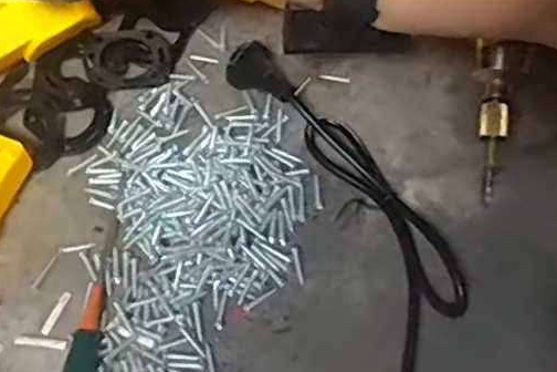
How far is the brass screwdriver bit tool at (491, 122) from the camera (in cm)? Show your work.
Edge pixels: (486, 41), (490, 203)
Real size across the view ≈ 10.0 cm
Size in the image = √((490 − 486)² + (203 − 41)²) = 162 px
Focal length ≈ 680 px
Depth = focal length × real size ÷ size in the image = 680 × 10.0 ÷ 162 = 42.0 cm
